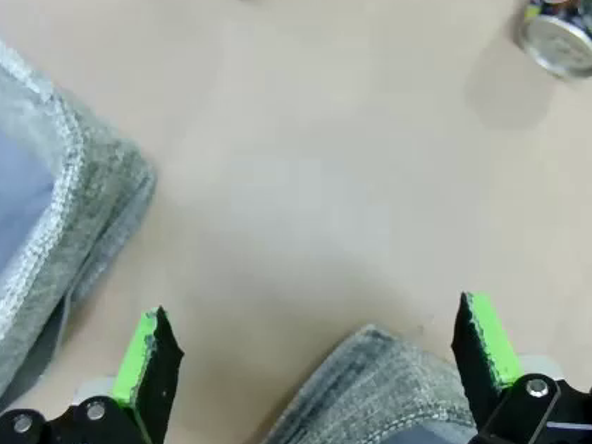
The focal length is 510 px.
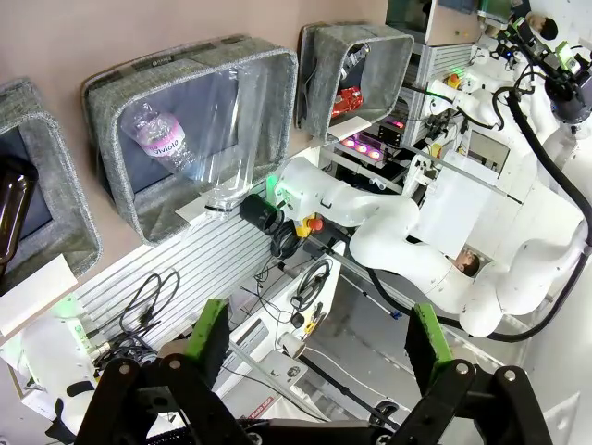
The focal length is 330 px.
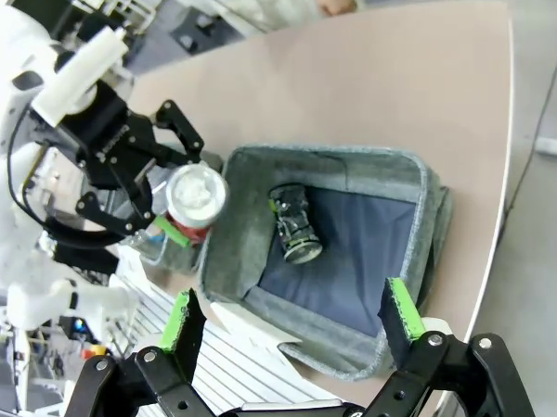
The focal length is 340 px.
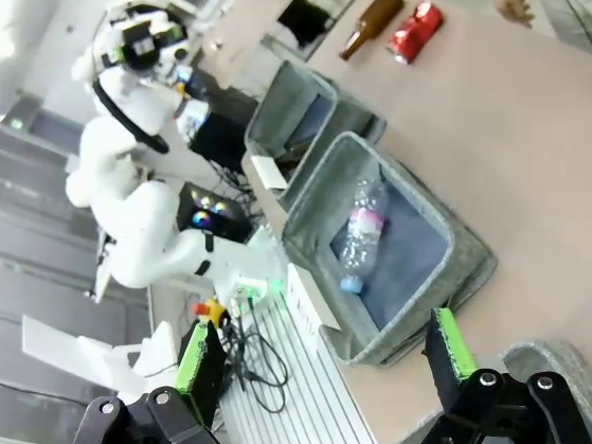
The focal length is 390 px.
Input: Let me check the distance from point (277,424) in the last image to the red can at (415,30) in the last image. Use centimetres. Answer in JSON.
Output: {"answer_cm": 86.6}
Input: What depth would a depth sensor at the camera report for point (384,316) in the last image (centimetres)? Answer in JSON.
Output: {"answer_cm": 57.9}
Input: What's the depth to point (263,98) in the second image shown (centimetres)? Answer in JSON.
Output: {"answer_cm": 55.1}
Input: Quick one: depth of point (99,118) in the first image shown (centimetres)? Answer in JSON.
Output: {"answer_cm": 25.1}
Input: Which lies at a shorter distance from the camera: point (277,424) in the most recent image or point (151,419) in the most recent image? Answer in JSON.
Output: {"answer": "point (151,419) in the most recent image"}
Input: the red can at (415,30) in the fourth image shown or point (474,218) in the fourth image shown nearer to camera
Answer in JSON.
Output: {"answer": "point (474,218) in the fourth image shown"}
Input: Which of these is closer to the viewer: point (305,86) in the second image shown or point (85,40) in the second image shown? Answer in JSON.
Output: {"answer": "point (85,40) in the second image shown"}
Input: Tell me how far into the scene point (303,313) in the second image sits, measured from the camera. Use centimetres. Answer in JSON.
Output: {"answer_cm": 156.7}
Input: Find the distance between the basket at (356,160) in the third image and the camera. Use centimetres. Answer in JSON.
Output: {"answer_cm": 36.6}
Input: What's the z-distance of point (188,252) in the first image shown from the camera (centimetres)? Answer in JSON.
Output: {"answer_cm": 24.7}
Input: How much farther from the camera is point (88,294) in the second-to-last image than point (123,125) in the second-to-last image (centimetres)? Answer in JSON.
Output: {"answer_cm": 60.2}
